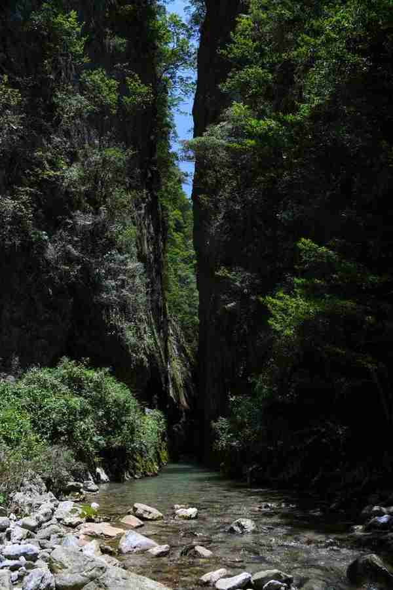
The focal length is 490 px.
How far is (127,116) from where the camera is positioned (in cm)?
2089

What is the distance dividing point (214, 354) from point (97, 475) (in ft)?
32.9

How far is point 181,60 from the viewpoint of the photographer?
25.9 m

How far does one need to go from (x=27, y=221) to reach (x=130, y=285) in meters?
4.70

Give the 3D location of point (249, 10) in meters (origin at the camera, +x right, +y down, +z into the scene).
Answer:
(2.13, -11.33, 19.58)

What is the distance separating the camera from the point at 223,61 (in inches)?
968

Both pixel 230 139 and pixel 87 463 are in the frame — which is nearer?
pixel 87 463

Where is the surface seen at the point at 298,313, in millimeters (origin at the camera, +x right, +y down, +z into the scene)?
(2057, 364, 9930)

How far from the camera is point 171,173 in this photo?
25859 millimetres

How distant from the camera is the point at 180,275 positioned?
33.1 metres

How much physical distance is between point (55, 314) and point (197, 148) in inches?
383

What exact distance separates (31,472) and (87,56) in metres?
16.2

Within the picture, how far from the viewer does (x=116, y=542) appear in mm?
5945

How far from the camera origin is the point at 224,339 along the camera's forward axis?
784 inches

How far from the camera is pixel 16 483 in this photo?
714 cm

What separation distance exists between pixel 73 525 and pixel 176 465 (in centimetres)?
1461

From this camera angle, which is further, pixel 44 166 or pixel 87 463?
pixel 44 166

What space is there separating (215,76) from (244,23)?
6.23 m

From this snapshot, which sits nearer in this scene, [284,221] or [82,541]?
[82,541]

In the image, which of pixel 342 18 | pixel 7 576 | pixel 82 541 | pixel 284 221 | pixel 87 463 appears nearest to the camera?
pixel 7 576

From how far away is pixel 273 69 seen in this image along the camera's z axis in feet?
57.7

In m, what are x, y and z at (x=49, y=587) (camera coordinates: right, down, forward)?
(-1.23, 2.45, 4.12)

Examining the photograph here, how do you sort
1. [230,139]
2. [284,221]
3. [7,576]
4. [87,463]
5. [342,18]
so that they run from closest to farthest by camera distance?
[7,576] → [342,18] → [87,463] → [284,221] → [230,139]
